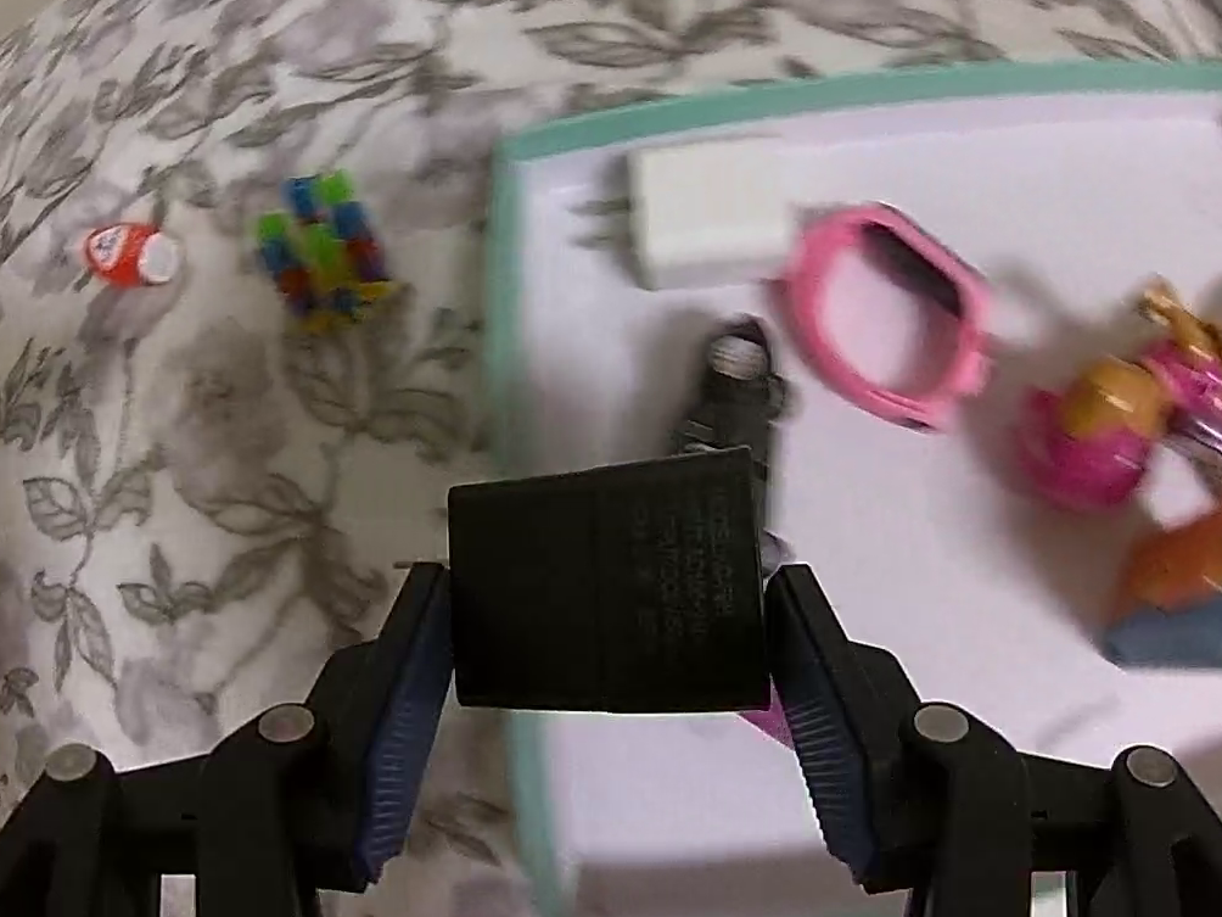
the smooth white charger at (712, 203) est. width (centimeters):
4.4
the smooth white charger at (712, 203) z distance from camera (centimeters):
19.9
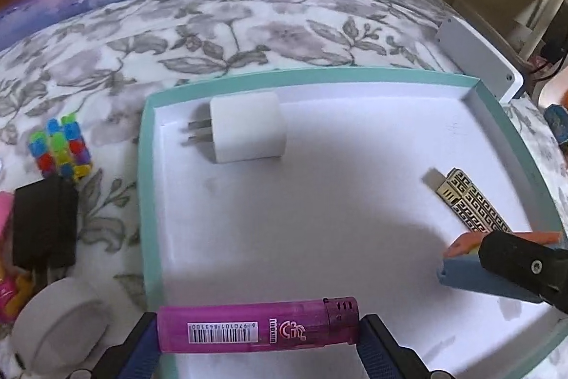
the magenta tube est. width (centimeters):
1.8
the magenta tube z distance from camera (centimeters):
10.9
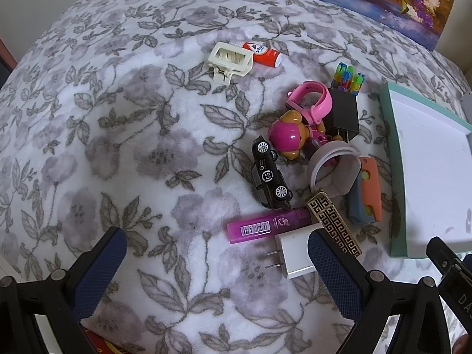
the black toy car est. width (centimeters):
2.6
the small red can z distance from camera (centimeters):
25.4
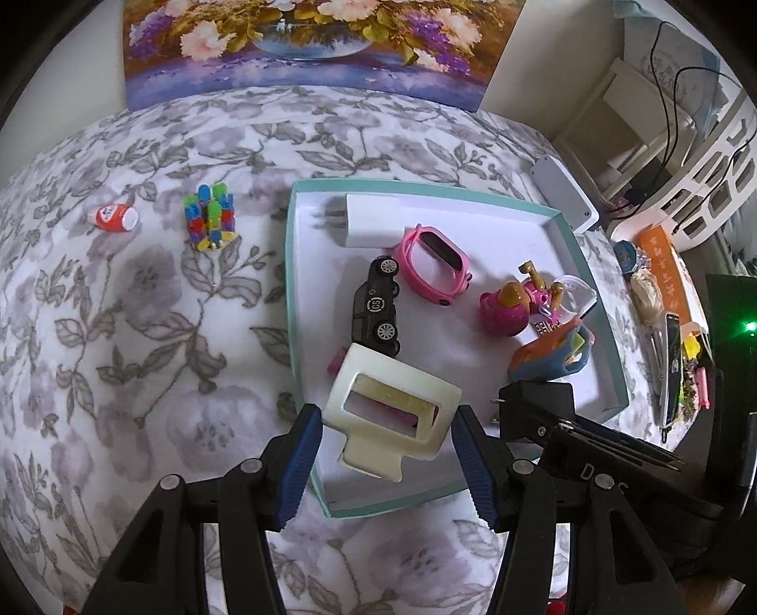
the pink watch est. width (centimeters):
6.0
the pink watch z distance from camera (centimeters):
22.1
